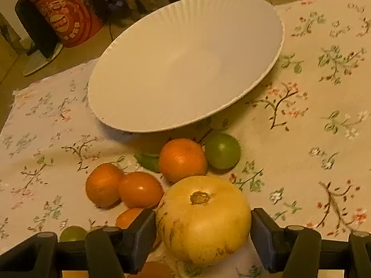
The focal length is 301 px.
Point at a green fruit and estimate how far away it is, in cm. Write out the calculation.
Pixel: (222, 150)
Edges: (216, 131), (229, 170)
Size in pixels = √((229 - 216)² + (170 - 131)²) = 41 px
Actual size ≈ 3.2 cm
Depth = focal length × actual size / size in pixels = 301 × 3.2 / 41 = 23.5 cm
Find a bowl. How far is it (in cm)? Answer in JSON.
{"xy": [125, 83], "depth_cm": 31.4}
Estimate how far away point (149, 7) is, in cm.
113.3
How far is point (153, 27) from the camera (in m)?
0.348
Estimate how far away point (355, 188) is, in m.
0.185
